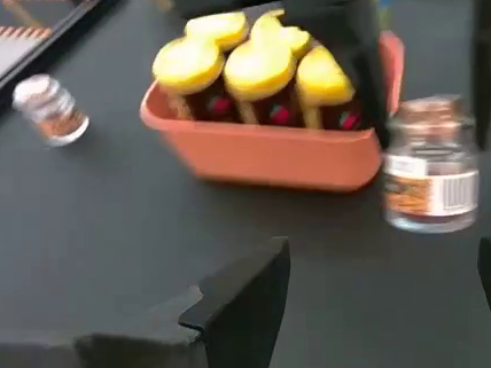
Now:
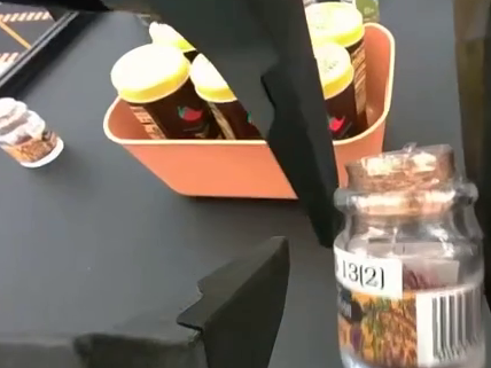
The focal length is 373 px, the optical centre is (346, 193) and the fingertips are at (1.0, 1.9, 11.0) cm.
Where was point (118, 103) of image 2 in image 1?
[155, 87]
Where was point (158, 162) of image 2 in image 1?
[189, 143]
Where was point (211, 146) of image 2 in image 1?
[242, 129]
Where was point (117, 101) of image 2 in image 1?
[154, 84]
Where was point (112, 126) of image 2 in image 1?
[150, 106]
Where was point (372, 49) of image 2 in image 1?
[384, 53]
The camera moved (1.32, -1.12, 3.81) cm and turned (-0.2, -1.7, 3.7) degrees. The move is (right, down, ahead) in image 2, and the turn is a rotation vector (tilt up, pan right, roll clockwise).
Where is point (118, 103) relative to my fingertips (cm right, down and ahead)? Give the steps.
Match in image 1: (155, 87)
Lens distortion: small
With the camera's turn undone = (155, 87) rotated by (0.2, 1.7, -3.7) degrees = (162, 99)
Parallax in x = 162 - 118 = 44 px
Pixels from centre = 162 - 346 = -184 px
Depth = (focal length * move right - pixels from centre * move ahead) / parallax = (373 * 1.32 - (-184) * 3.81) / 44 = (492.36 - (-701.04)) / 44 = 1193.4 / 44 = 27.1 cm
Right of the camera = (x - centre x) * depth / focal length = (118 - 346) * 27.1 / 373 = -16.6 cm
Down from the camera = (y - centre y) * depth / focal length = (103 - 193) * 27.1 / 373 = -6.5 cm
From the fingertips = (right, down, depth) - fingertips = (-16.6, -6.5, 27.1) - (1.0, 1.9, 11.0) = (-17.6, -8.4, 16.1) cm
If I closed now, would that point be between the fingertips? no
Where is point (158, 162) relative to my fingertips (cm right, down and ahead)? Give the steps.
Match in image 1: (189, 143)
Lens distortion: small
With the camera's turn undone = (189, 143) rotated by (0.2, 1.7, -3.7) degrees = (199, 152)
Parallax in x = 199 - 158 = 41 px
Pixels from centre = 199 - 346 = -147 px
Depth = (focal length * move right - pixels from centre * move ahead) / parallax = (373 * 1.32 - (-147) * 3.81) / 41 = (492.36 - (-560.07)) / 41 = 1052.43 / 41 = 25.7 cm
Right of the camera = (x - centre x) * depth / focal length = (158 - 346) * 25.7 / 373 = -13.0 cm
Down from the camera = (y - centre y) * depth / focal length = (162 - 193) * 25.7 / 373 = -2.1 cm
From the fingertips = (right, down, depth) - fingertips = (-13.0, -2.1, 25.7) - (1.0, 1.9, 11.0) = (-14.0, -4.0, 14.7) cm
If I closed now, would that point be between the fingertips? no
